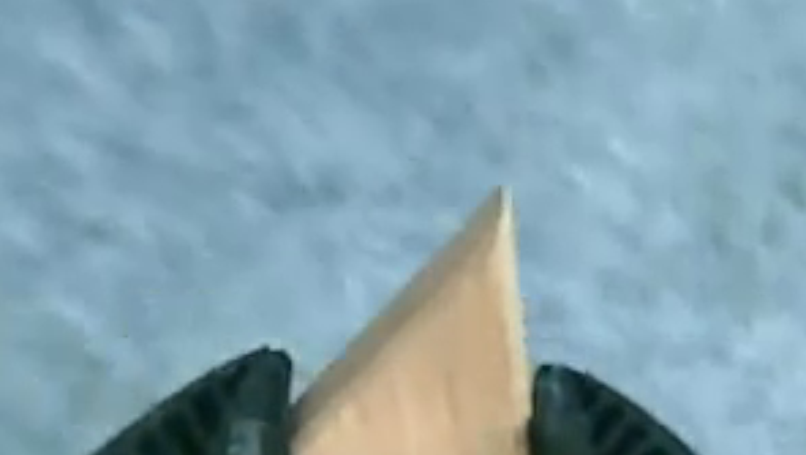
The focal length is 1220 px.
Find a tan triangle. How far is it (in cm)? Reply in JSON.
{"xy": [409, 442], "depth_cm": 11.3}
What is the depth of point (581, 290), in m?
0.160
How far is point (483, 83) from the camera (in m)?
0.151
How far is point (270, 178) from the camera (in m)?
0.153
